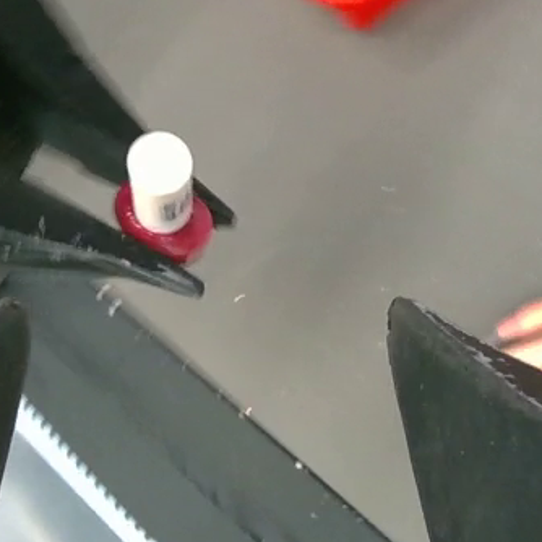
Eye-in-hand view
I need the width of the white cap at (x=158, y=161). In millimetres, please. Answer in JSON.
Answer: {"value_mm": 16}
